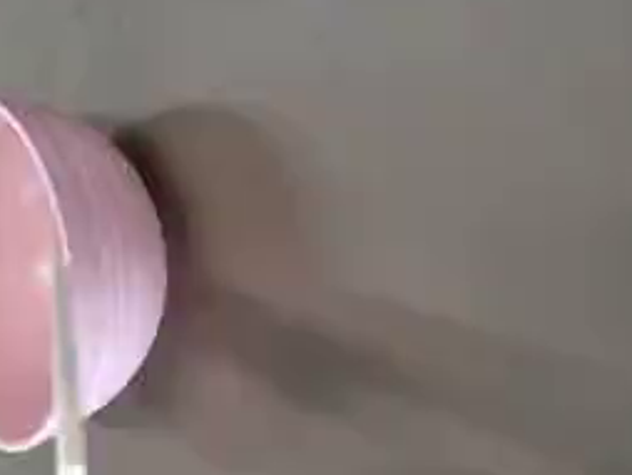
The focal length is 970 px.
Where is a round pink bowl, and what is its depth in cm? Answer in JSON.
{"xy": [18, 187], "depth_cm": 36.4}
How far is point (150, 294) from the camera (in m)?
0.304
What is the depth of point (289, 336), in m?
0.288
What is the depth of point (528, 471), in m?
0.226
